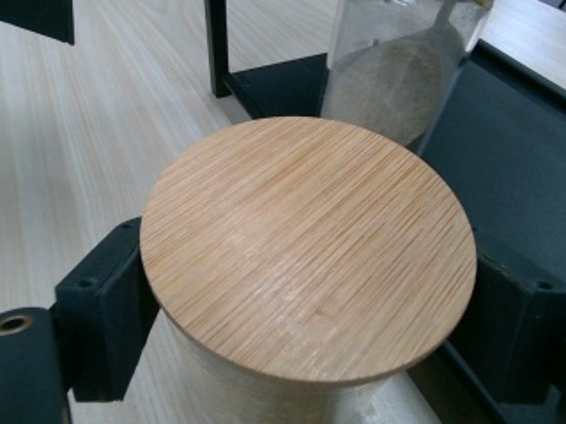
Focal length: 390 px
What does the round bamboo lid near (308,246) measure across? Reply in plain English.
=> The span of the round bamboo lid near (308,246) from edge to edge is 6.3 centimetres.
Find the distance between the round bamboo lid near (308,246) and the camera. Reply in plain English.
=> From the viewpoint of this photo, the round bamboo lid near (308,246) is 7.3 centimetres away.
